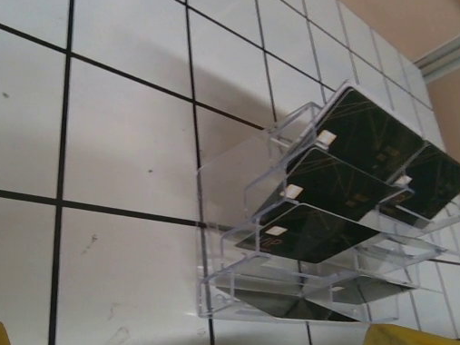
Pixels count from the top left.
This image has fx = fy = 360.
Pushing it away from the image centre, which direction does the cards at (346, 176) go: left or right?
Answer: Right.
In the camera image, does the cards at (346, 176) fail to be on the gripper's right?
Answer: No.
